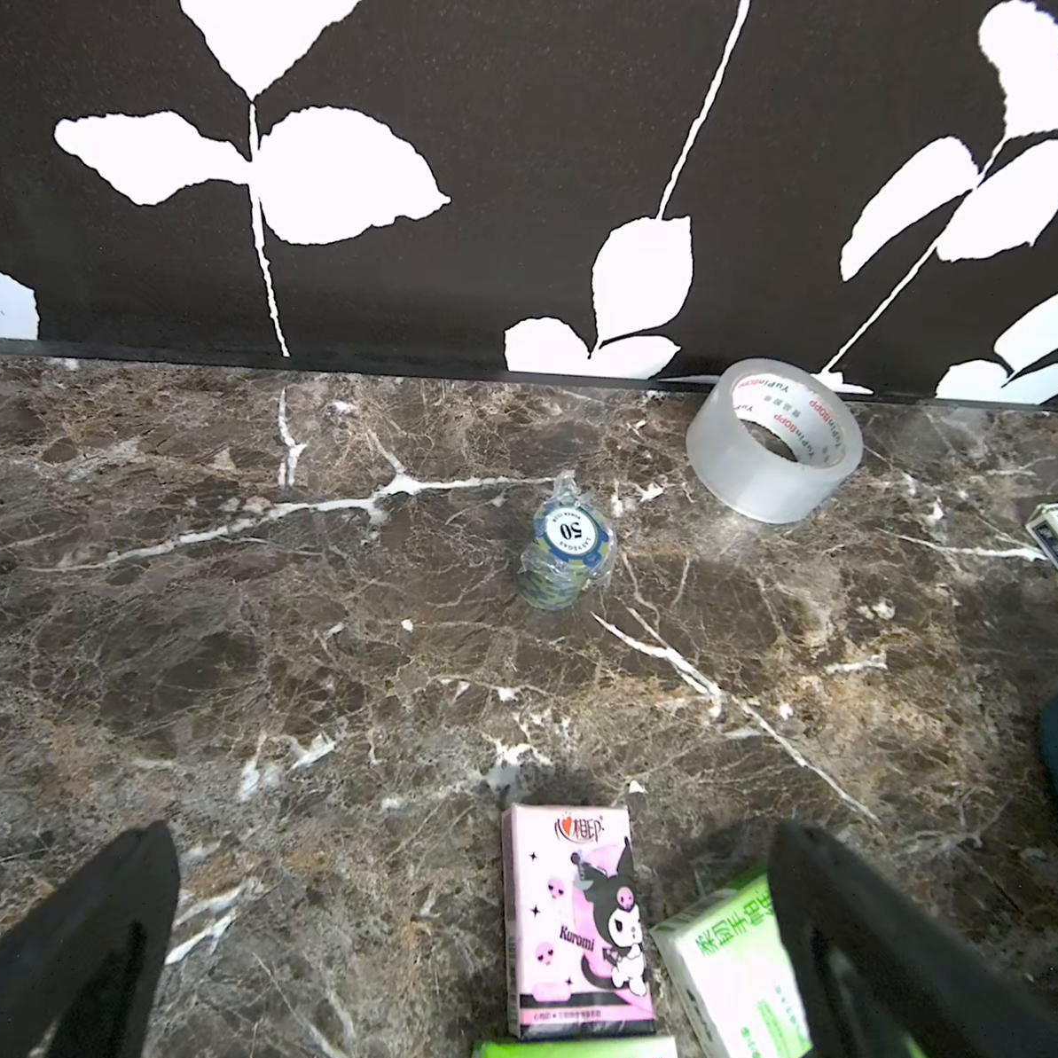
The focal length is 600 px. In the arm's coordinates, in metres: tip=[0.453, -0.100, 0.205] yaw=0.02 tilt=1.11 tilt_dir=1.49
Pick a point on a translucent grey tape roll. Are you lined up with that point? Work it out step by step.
Translucent grey tape roll: pixel (765, 393)
Spot straight below the gripper: (399, 935)
Gap right in the image ≈ 0.233 m
Gap up in the image ≈ 0.298 m
Image right, in the arm's axes = (cos(yaw), sin(yaw)) = (cos(0.02), sin(0.02)) = (1.000, 0.020)
Image up, in the arm's axes = (-sin(yaw), cos(yaw)) = (-0.020, 1.000)
Move = gap right × image right + gap up × image up = 0.233 × (1.000, 0.020) + 0.298 × (-0.020, 1.000) = (0.227, 0.303) m
Target = tip + move = (0.453, -0.100) + (0.227, 0.303) = (0.680, 0.203) m
Distance to move = √(0.227² + 0.303²) = 0.379 m
Lined up (within 0.02 m)? 0.379 ≥ 0.02, so no
